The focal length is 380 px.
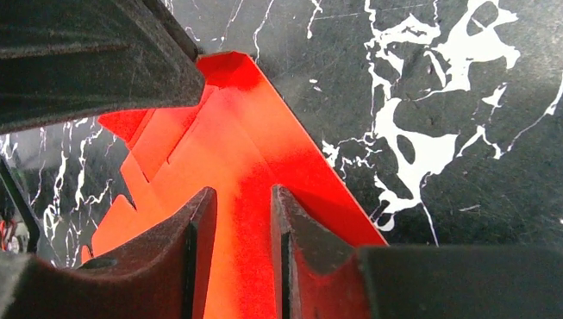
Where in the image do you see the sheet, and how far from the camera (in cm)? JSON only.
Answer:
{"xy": [257, 121], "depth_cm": 15.9}

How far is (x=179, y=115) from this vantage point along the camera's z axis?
0.190 meters

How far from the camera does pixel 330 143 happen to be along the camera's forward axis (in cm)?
14.0

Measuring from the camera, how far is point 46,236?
0.326 m

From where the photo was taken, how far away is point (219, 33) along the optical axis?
0.559 ft

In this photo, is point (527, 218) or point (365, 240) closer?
point (527, 218)

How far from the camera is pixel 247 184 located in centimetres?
16.5

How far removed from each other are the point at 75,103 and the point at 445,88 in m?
0.111

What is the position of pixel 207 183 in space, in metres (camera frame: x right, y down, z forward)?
(-0.036, 0.011, 0.181)

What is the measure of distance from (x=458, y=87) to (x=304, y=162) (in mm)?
60

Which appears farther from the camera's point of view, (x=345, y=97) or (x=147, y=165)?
(x=147, y=165)

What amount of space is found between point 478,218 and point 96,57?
4.73 inches

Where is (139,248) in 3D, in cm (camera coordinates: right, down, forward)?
(-3.2, 2.0, 8.2)

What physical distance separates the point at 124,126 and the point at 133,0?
0.126 metres

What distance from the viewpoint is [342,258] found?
7.7cm

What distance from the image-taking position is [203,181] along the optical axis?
183 millimetres

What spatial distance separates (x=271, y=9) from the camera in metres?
0.152

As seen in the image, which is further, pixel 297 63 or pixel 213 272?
pixel 213 272
